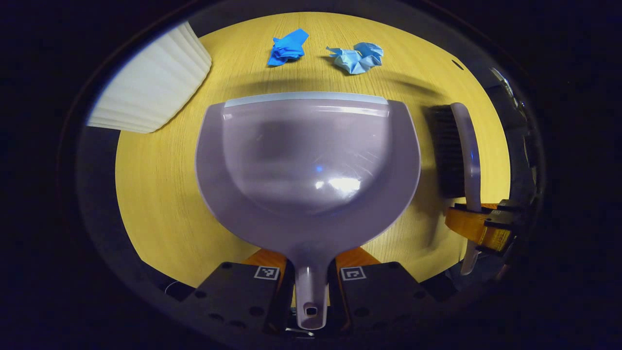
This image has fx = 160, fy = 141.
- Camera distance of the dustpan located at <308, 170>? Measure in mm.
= 150
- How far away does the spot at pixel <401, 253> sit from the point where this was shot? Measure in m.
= 0.161
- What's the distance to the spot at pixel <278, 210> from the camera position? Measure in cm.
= 14.4
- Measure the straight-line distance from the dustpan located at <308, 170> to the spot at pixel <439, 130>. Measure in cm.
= 20.6
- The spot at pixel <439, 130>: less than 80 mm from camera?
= no
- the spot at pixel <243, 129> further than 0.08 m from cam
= yes
